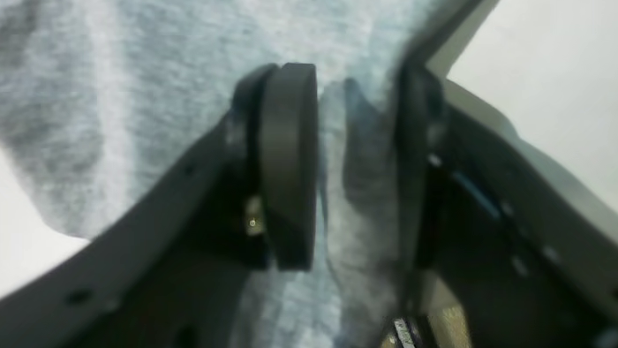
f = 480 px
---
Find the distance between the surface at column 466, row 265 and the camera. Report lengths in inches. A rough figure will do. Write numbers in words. Three inches.
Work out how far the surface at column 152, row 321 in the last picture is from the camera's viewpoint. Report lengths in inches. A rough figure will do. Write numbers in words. Three inches.
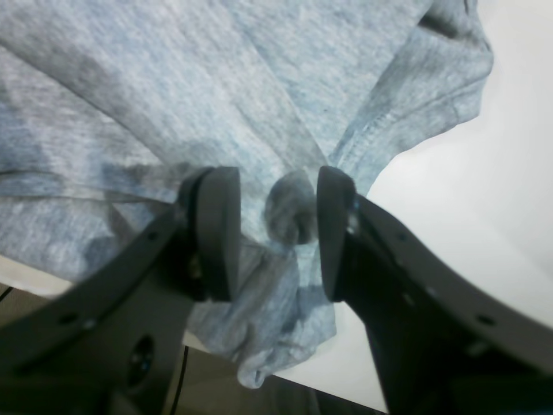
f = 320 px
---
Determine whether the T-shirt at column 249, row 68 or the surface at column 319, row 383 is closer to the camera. The T-shirt at column 249, row 68.
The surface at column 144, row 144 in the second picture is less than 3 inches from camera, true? No.
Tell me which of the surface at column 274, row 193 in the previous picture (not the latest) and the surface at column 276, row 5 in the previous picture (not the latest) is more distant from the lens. The surface at column 276, row 5 in the previous picture (not the latest).
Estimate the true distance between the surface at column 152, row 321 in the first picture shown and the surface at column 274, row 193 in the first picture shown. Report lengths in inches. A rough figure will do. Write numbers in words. One inch.
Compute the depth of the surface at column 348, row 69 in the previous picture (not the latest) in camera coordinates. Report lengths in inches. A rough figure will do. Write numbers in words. Four inches.
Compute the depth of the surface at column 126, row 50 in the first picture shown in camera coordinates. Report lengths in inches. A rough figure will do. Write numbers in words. Five inches.
